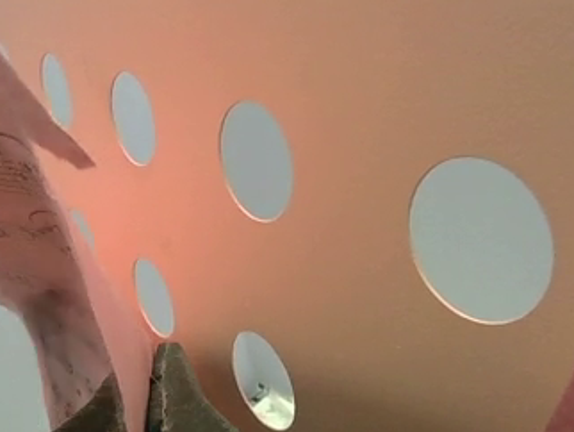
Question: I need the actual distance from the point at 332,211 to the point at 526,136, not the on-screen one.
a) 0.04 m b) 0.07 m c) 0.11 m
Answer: a)

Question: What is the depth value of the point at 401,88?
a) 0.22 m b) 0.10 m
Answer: b)

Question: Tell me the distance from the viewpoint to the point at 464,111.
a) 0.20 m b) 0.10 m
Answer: b)

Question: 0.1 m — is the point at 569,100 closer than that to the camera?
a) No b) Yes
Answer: b)

